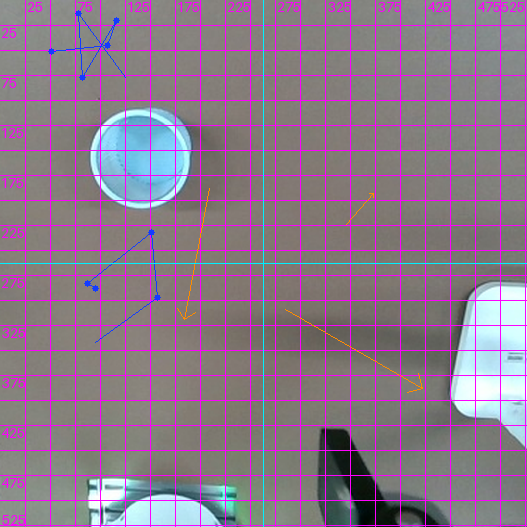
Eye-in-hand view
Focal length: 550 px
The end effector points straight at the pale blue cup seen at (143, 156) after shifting 1.8 inches to the left and 4.0 inches up.
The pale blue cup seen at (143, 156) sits 22.9 inches from the camera.
